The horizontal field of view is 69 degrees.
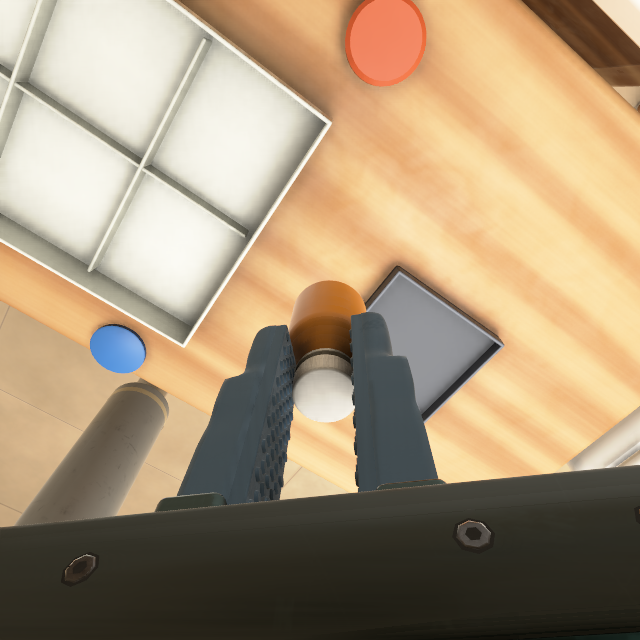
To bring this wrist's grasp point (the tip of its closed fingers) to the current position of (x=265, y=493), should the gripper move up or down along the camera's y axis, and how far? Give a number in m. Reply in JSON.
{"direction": "down", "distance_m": 0.027}

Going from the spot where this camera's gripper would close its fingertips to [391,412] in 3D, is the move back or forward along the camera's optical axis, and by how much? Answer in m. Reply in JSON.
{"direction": "back", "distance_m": 0.055}

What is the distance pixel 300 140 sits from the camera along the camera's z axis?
0.351 metres

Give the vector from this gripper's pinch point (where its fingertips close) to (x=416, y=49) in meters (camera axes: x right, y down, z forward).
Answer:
(0.063, -0.188, 0.155)

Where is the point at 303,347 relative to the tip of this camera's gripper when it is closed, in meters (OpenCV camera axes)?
(-0.007, 0.001, 0.000)

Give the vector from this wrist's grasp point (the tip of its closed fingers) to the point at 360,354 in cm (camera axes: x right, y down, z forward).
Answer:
(1.0, 0.1, -2.9)

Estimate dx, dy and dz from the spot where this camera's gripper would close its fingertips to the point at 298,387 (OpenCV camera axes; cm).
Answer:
(-0.8, 1.1, -1.6)

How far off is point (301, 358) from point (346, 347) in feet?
0.053

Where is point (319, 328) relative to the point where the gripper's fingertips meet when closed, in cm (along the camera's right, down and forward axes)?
(-0.1, -0.6, 0.0)

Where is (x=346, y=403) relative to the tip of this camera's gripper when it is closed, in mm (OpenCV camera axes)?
(7, 17, -14)

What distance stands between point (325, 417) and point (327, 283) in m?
0.059

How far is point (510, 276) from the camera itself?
396 mm

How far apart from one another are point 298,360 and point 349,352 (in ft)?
0.057

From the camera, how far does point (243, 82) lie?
1.098 ft

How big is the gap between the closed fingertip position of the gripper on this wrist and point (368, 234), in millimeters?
248

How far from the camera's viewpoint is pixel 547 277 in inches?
15.56

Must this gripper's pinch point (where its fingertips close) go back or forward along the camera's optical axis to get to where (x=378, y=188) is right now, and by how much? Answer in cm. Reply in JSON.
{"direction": "forward", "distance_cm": 21.5}

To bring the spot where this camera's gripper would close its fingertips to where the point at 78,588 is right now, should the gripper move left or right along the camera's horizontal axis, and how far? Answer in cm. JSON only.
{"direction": "left", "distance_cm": 3.2}

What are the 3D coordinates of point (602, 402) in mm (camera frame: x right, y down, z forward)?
(275, 80, 450)

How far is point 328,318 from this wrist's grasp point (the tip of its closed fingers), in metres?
0.009
